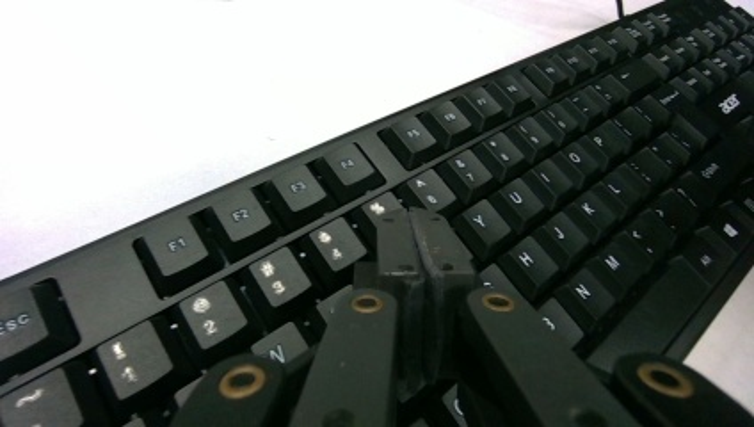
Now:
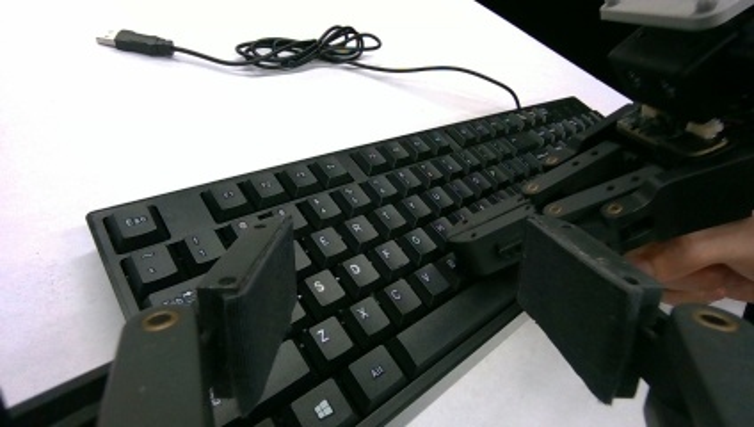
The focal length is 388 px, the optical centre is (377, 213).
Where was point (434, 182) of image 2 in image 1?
[512, 170]
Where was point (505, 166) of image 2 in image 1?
[616, 125]
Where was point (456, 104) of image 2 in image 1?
[528, 15]
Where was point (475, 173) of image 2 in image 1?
[572, 144]
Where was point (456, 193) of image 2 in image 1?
[546, 186]
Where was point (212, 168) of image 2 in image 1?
[169, 168]
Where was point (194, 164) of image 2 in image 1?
[141, 164]
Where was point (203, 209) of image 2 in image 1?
[136, 273]
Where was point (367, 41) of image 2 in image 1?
out of view
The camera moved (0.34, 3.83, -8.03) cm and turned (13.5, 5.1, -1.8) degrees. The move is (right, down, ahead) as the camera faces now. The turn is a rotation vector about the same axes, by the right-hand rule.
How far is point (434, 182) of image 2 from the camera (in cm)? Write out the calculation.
Same point in image 1: (512, 170)
Lens distortion: small
With the camera's turn undone = (512, 170) rotated by (-13.5, -5.1, 1.8) degrees = (474, 265)
Disparity in y = 265 - 182 = 83 px
Pixels from centre = 265 - 213 = 52 px
Depth = (focal length * move down - pixels from centre * move ahead) / disparity = (388 * 3.83 - 52 * (-8.03)) / 83 = (1486.04 - (-417.56)) / 83 = 1903.6 / 83 = 22.9 cm
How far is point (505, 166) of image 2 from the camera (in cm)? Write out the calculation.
Same point in image 1: (616, 125)
Lens distortion: small
With the camera's turn undone = (616, 125) rotated by (-13.5, -5.1, 1.8) degrees = (567, 226)
Disparity in x = 567 - 505 = 62 px
Pixels from centre = 567 - 377 = 190 px
Depth = (focal length * move right - pixels from centre * move ahead) / disparity = (388 * 0.34 - 190 * (-8.03)) / 62 = (131.92 - (-1525.7)) / 62 = 1657.62 / 62 = 26.7 cm
